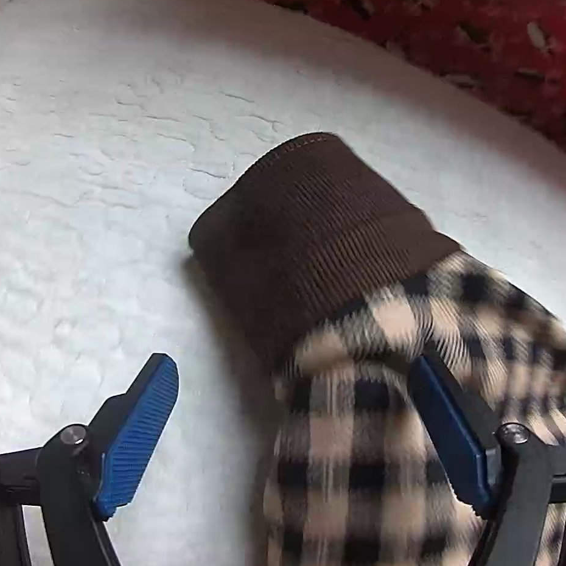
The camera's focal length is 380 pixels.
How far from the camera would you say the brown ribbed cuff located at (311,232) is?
About 142 millimeters.
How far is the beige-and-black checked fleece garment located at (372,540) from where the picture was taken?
It's about 98 millimeters away.
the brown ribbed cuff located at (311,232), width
89 millimeters
